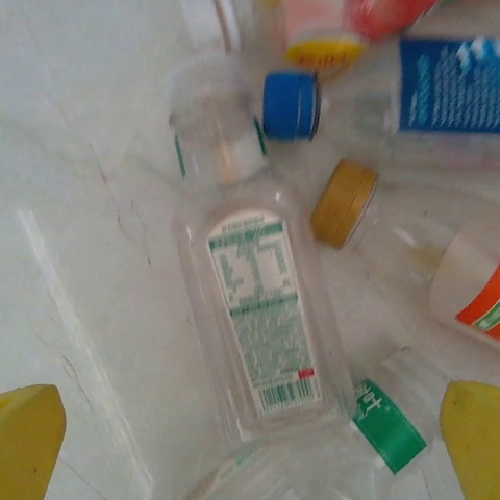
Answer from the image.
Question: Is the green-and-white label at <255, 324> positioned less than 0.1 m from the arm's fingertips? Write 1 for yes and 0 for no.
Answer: 1

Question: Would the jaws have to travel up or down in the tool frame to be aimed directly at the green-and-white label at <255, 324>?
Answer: down

